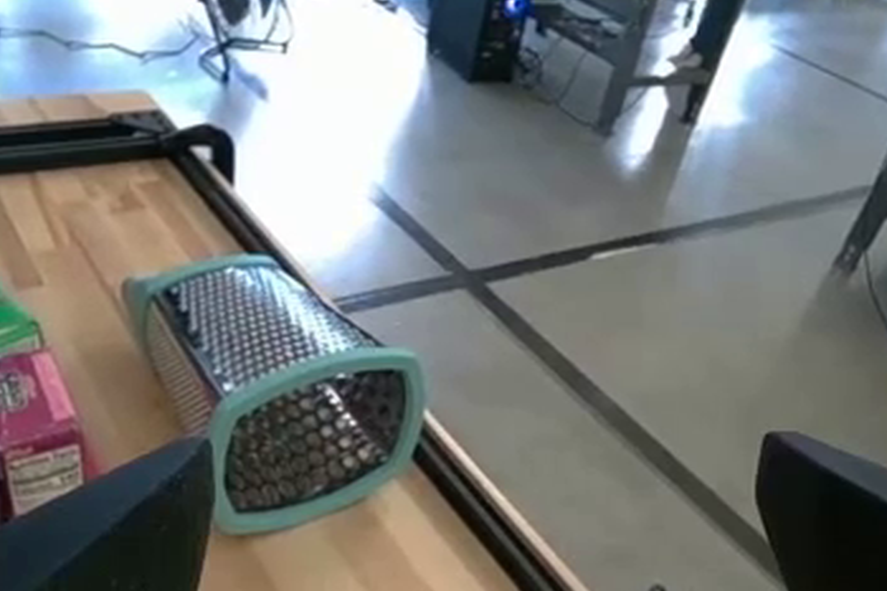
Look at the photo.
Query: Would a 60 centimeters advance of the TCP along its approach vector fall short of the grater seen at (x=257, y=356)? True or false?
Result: false
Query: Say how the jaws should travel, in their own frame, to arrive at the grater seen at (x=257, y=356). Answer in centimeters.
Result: It's 11.8 centimeters left, 13.5 centimeters down and 37.8 centimeters forward.
